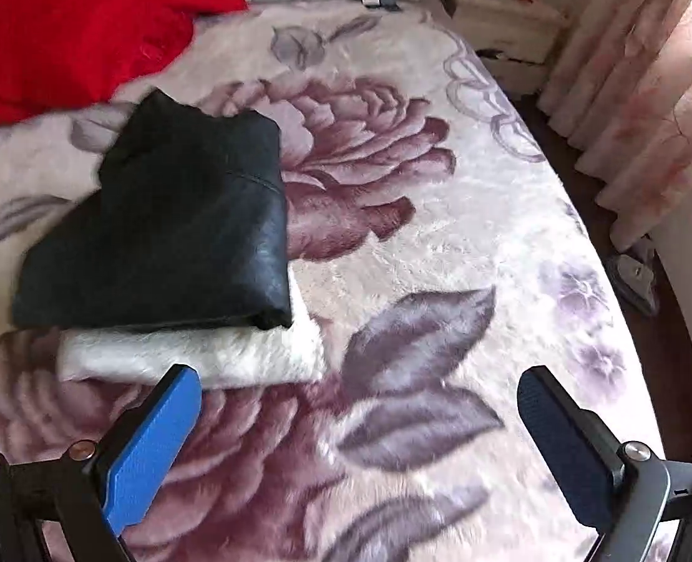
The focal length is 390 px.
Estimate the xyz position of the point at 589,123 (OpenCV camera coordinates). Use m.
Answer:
(1.060, -0.677, 1.323)

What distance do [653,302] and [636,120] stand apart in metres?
0.727

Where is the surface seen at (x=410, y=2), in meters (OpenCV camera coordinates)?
(0.157, -0.709, 0.784)

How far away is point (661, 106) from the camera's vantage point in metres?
0.922

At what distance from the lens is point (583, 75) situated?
1.234 meters

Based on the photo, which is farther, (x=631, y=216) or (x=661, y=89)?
(x=631, y=216)

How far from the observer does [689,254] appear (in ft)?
3.502

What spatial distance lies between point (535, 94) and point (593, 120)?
0.418 metres

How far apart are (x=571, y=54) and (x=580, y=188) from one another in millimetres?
619

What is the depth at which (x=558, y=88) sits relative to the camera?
1.429m

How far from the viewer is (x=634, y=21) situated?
2.740ft

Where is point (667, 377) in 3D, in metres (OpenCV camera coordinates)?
(1.268, 0.410, 1.098)

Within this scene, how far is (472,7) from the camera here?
3.705 ft

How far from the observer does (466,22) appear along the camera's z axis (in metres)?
1.196

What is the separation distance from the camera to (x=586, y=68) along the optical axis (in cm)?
119.5

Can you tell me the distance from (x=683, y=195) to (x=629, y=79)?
486 millimetres

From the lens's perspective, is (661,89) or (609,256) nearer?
(661,89)

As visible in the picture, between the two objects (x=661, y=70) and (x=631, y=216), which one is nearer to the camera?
(x=661, y=70)

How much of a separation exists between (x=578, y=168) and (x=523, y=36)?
0.645 m

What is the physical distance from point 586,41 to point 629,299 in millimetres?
1092

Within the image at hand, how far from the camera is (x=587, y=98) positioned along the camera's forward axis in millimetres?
1282
